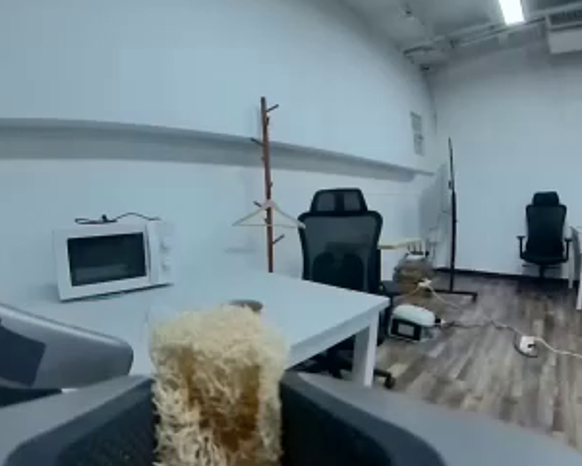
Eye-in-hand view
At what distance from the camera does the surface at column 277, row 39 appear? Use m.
1.905 m

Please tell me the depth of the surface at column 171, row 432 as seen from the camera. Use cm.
8.2 cm

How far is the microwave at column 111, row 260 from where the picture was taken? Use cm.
84.8 cm

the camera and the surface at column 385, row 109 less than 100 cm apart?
no

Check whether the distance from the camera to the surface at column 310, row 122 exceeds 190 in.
no

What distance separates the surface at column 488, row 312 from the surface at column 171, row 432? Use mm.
3256 mm

